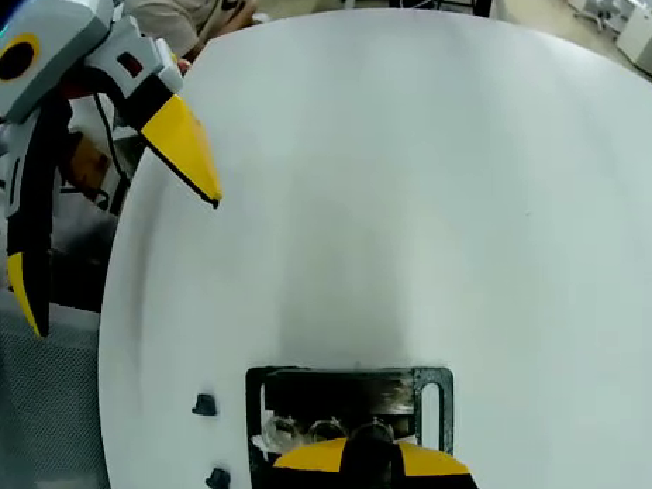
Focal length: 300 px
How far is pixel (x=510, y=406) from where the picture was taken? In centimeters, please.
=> 15.1
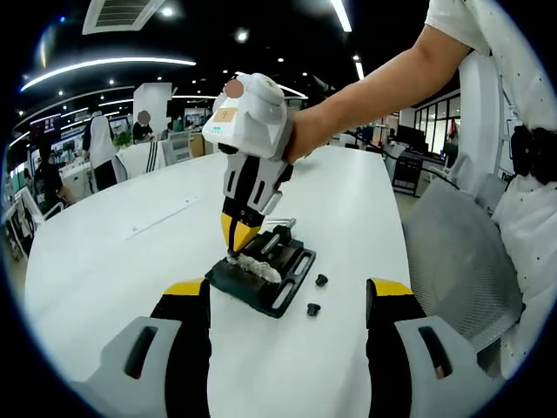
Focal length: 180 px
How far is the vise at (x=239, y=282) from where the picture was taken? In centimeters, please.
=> 21.5
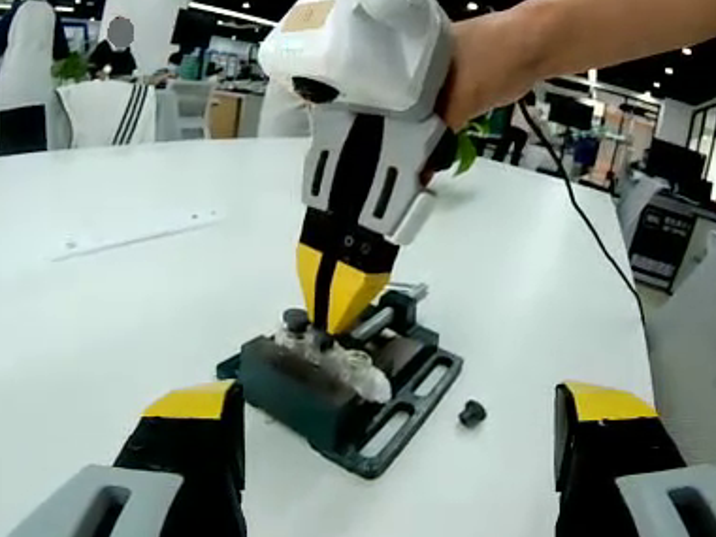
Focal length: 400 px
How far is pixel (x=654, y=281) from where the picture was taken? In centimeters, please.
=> 256.8
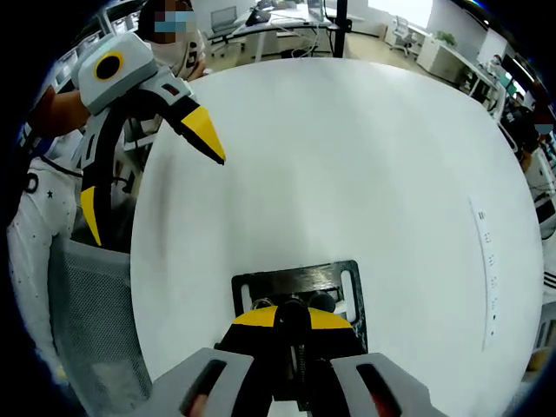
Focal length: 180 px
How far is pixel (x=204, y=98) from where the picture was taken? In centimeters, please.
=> 31.0
